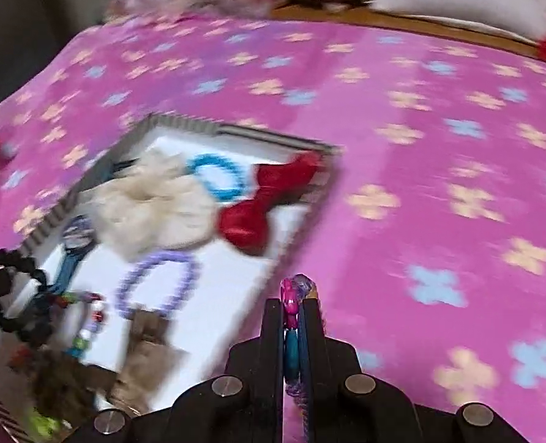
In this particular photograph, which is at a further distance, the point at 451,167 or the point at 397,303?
the point at 451,167

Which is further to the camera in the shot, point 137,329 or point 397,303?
point 397,303

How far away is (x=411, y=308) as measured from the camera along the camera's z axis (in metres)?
0.254

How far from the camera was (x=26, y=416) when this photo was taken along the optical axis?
0.219 metres

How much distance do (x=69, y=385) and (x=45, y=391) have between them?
0.080 ft

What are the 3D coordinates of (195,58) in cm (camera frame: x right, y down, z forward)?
(-12.9, -26.9, 57.5)

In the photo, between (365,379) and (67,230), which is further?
(67,230)

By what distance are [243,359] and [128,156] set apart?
0.352m

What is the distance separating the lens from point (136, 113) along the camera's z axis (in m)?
0.482

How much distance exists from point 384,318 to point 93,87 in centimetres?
57.5

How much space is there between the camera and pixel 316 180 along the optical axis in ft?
0.973

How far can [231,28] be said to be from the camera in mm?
650

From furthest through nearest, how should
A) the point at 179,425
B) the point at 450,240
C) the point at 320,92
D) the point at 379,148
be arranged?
the point at 320,92 > the point at 379,148 > the point at 450,240 > the point at 179,425

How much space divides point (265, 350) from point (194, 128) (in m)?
0.332

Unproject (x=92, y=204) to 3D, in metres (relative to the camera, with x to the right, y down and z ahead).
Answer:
(-0.158, -0.014, 0.302)

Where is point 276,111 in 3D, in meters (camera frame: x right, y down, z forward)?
(0.004, -0.131, 0.436)

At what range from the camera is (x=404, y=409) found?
0.070 meters

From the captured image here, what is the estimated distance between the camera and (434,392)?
212 mm

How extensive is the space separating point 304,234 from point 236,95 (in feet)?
0.820

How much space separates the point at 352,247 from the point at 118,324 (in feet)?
0.643

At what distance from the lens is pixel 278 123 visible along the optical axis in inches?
16.41

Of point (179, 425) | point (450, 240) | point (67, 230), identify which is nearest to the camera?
point (179, 425)

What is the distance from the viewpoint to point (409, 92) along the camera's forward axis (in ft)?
1.426
